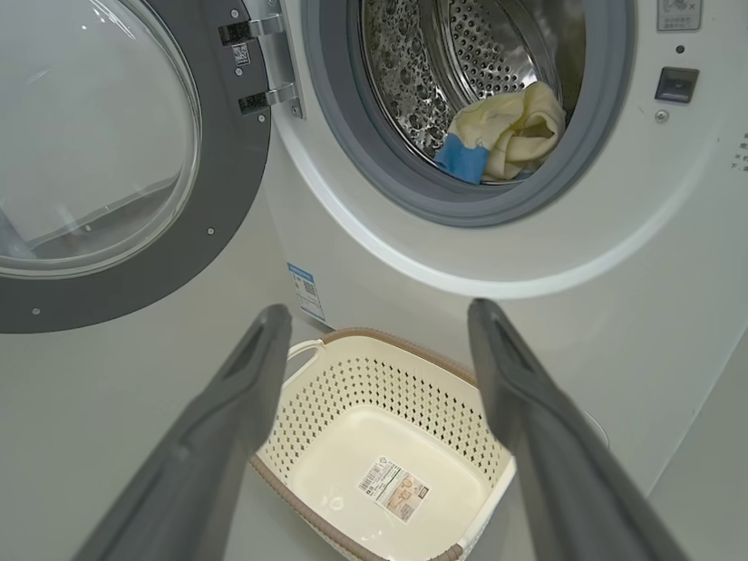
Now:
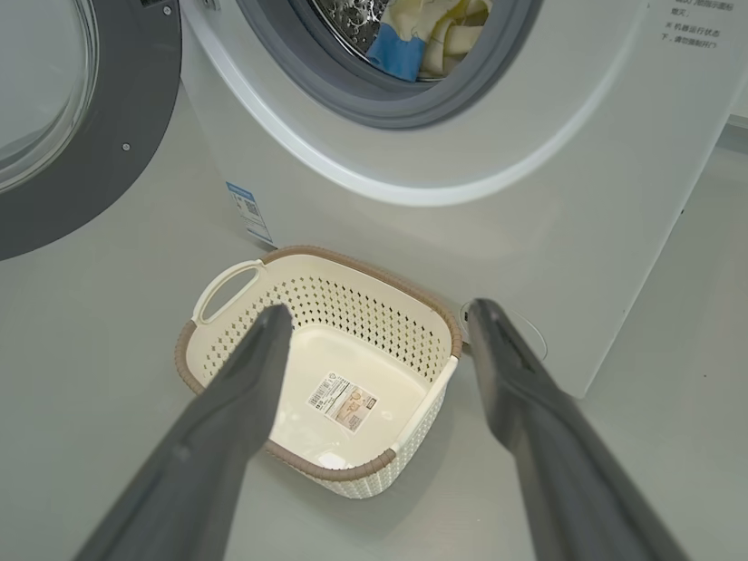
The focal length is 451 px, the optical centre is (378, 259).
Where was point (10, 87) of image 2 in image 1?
[125, 179]
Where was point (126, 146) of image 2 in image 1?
[211, 230]
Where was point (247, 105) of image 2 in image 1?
[320, 198]
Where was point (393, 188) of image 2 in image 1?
[455, 280]
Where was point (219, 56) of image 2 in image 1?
[301, 157]
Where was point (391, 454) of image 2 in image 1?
[458, 550]
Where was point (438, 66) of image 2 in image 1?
[500, 171]
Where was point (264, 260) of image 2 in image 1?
[324, 340]
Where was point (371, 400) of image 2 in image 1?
[423, 488]
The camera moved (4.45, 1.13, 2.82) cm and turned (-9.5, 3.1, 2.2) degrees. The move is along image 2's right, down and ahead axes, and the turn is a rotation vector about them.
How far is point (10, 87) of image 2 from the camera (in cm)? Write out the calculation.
Same point in image 1: (125, 179)
Lens distortion: too large to triangulate
Estimated depth ~ 38.9 cm
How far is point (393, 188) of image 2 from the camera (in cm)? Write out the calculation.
Same point in image 1: (455, 280)
Lens distortion: small
With the camera's turn undone = (455, 280) rotated by (9.5, -3.1, -2.2) degrees = (430, 203)
Disparity in x = 430 - 393 = 37 px
Pixels from centre = 430 - 378 = 52 px
Depth = (focal length * move right - pixels from centre * move ahead) / disparity = (451 * 4.45 - 52 * 2.82) / 37 = (2006.95 - 146.64) / 37 = 1860.31 / 37 = 50.3 cm
